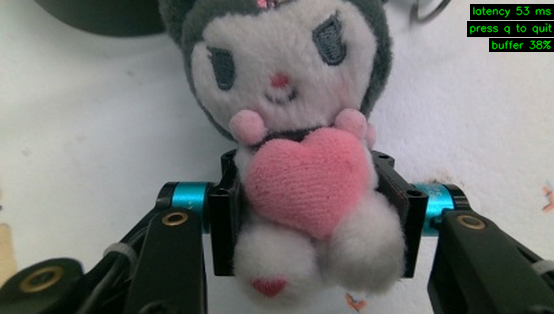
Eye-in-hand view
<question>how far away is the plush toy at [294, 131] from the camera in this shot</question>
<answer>It's roughly 82 mm from the lens.</answer>
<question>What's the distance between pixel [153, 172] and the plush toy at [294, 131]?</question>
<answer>Just about 83 mm.</answer>
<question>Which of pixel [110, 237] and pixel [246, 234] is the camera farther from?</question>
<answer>Pixel [110, 237], by depth.</answer>
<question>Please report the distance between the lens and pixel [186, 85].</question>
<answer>That's 143 mm.</answer>
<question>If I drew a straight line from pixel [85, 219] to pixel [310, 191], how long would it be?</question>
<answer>Straight line: 115 mm.</answer>
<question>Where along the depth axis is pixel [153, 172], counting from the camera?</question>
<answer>Looks like 134 mm.</answer>
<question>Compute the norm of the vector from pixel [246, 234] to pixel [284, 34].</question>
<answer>The distance is about 54 mm.</answer>
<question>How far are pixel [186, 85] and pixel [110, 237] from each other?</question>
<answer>~80 mm</answer>
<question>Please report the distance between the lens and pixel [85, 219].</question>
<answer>Its depth is about 130 mm.</answer>
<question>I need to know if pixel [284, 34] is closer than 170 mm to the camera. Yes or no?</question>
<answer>Yes.</answer>
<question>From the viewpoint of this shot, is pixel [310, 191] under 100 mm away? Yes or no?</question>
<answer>Yes.</answer>
